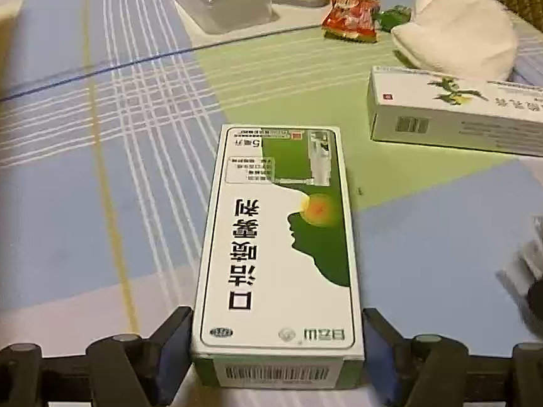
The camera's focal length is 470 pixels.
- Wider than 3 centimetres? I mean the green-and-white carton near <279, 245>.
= yes
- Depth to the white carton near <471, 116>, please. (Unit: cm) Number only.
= 24.1
